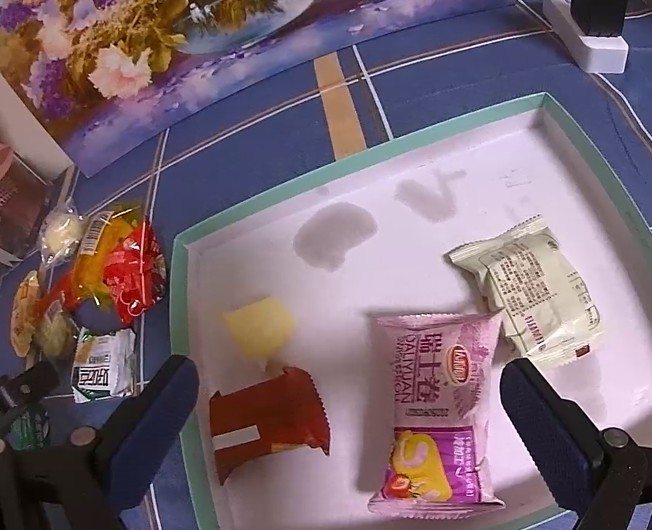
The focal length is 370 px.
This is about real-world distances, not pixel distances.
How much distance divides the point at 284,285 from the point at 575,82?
0.946ft

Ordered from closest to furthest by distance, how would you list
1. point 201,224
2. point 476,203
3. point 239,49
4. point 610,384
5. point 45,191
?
point 610,384 → point 476,203 → point 201,224 → point 239,49 → point 45,191

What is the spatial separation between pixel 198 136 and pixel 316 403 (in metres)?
0.301

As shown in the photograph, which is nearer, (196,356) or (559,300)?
(559,300)

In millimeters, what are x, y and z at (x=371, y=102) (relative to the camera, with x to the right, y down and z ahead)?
(38, -138, 289)

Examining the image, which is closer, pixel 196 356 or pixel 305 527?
pixel 305 527

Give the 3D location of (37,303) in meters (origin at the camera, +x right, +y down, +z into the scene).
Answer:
(-0.362, 0.052, 0.352)

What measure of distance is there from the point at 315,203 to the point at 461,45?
214 millimetres

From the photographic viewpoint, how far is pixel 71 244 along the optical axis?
353 millimetres

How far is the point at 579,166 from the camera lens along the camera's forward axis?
19.2 cm

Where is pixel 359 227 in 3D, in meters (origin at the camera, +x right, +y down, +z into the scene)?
(0.022, -0.025, 0.241)

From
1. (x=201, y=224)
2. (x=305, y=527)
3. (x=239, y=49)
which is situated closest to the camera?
(x=305, y=527)

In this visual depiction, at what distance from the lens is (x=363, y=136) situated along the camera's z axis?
0.276 meters

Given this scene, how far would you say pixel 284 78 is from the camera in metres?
0.349

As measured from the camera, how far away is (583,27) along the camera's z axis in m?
0.206

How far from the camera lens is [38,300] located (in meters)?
0.357

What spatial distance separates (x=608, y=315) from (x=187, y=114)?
0.443 metres

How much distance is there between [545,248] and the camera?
0.574 ft

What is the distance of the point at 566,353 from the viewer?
15.4 cm

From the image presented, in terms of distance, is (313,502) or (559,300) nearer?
(559,300)

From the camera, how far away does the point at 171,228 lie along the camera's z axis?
1.031ft

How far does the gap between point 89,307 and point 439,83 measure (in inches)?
15.69

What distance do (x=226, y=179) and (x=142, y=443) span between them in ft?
0.895
